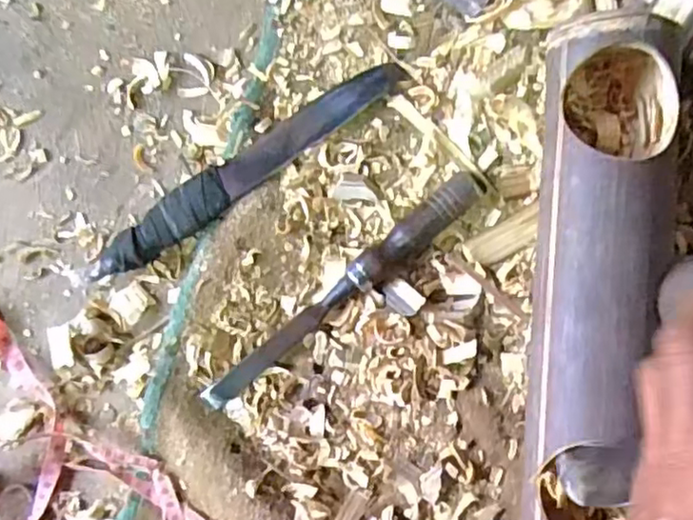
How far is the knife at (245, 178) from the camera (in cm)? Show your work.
Opposite edges: (89, 276), (401, 68)
Real span across the view ≈ 27.6 cm
Span in the image = √((401 - 89)² + (276 - 68)²) = 375 px
Focal length ≈ 660 px
Distance from the camera = focal length × real span / span in the image = 660 × 27.6 / 375 = 48.6 cm
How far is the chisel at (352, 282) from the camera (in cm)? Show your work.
Opposite edges: (213, 406), (480, 179)
Real span across the view ≈ 24.9 cm
Span in the image = √((480 - 213)² + (406 - 179)²) = 350 px
Distance from the camera = focal length × real span / span in the image = 660 × 24.9 / 350 = 47.0 cm
